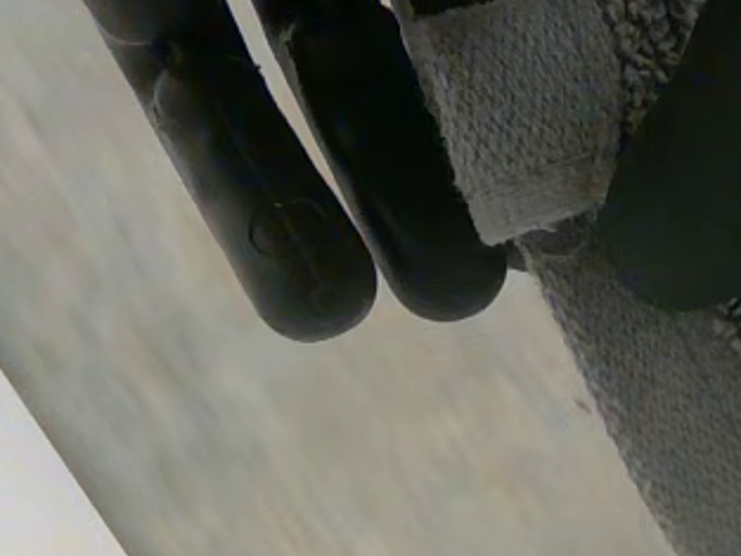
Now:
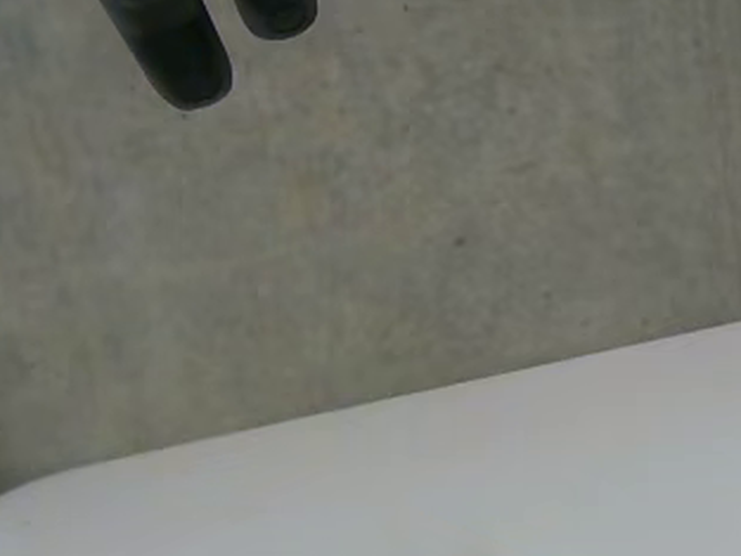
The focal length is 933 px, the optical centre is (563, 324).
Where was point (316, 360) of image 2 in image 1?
out of view
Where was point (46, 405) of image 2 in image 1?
out of view
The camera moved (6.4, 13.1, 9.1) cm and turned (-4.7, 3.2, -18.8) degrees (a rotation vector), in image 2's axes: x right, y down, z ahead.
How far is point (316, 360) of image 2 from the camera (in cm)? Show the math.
Match in image 1: out of view, so can't triangulate
Estimated depth ≈ 65.8 cm
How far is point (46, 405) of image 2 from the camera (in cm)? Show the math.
Match in image 1: out of view, so can't triangulate
Estimated depth ≈ 63.7 cm
